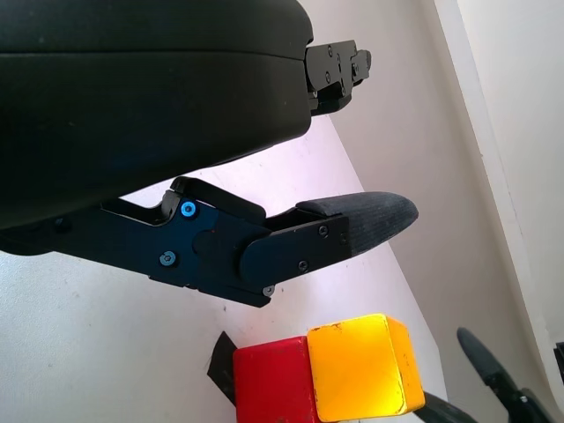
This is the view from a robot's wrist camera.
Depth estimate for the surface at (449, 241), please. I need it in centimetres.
74.7 centimetres
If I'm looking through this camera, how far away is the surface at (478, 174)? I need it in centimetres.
66.6 centimetres
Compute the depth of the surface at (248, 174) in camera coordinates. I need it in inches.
12.3 inches
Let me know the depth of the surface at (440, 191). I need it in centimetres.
70.1 centimetres
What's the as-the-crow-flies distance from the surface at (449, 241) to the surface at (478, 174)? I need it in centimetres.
16.2 centimetres
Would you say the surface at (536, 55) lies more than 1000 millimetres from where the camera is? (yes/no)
no
